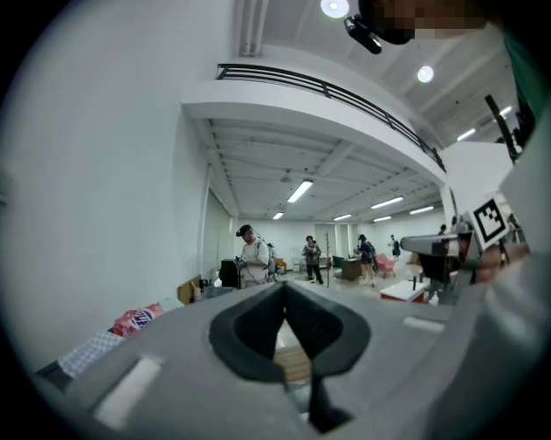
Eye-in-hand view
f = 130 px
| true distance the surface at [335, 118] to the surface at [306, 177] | 1.7 metres |
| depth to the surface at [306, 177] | 2.8 metres |
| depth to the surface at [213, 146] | 1.7 metres |
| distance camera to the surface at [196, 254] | 1.6 metres |
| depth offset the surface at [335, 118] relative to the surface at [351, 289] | -2.2 metres |
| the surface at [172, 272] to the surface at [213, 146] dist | 1.7 metres |
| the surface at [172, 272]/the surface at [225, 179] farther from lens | the surface at [225, 179] |
